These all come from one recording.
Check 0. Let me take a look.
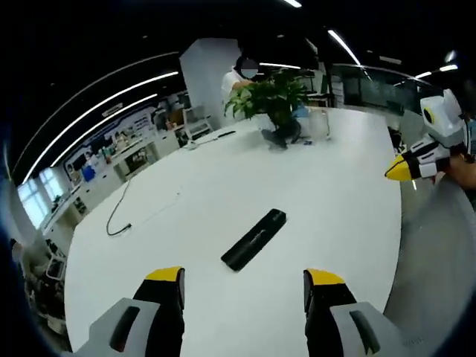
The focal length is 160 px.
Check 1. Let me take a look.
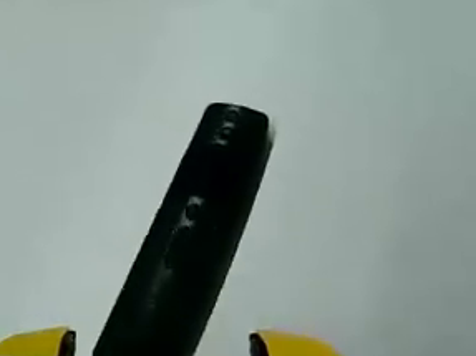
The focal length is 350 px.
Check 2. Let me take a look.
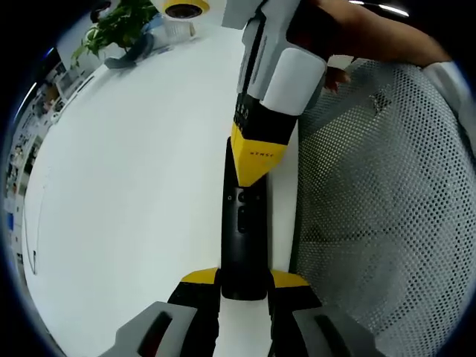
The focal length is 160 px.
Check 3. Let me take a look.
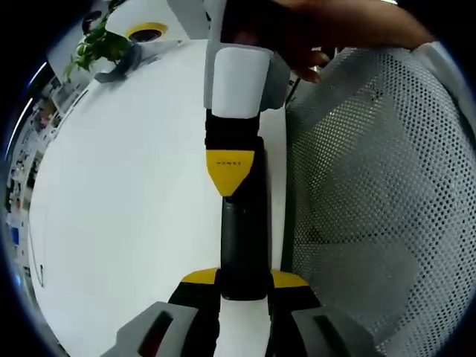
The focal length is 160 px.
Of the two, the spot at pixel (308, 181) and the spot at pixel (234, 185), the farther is the spot at pixel (308, 181).
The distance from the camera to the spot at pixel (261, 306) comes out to 11 cm.
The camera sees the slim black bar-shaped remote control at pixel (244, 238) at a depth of 11 cm.
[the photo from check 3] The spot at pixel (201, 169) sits 16 cm from the camera.
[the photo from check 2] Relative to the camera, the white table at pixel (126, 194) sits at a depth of 15 cm.
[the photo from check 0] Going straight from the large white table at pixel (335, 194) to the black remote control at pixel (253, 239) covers 22 cm.
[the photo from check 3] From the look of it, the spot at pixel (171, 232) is 14 cm from the camera.
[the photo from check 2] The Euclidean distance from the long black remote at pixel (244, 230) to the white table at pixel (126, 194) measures 14 cm.
